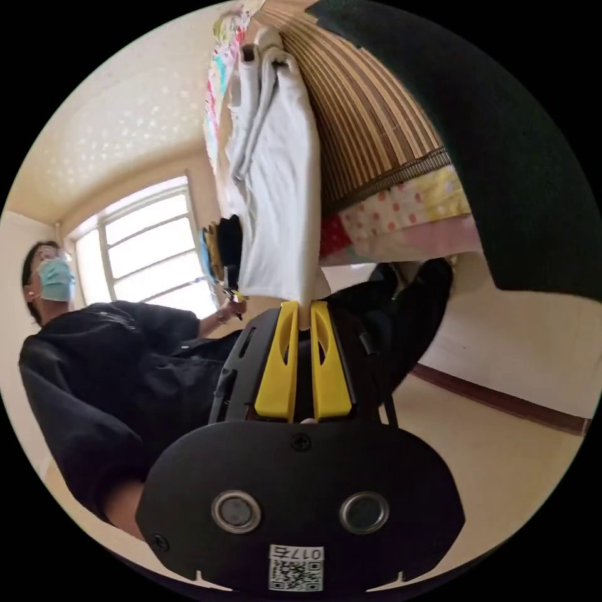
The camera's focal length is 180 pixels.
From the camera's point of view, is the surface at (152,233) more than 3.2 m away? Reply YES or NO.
NO.
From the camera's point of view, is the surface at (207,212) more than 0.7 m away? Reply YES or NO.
YES.
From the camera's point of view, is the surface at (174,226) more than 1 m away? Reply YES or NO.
YES.
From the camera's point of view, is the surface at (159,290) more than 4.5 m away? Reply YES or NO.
NO.
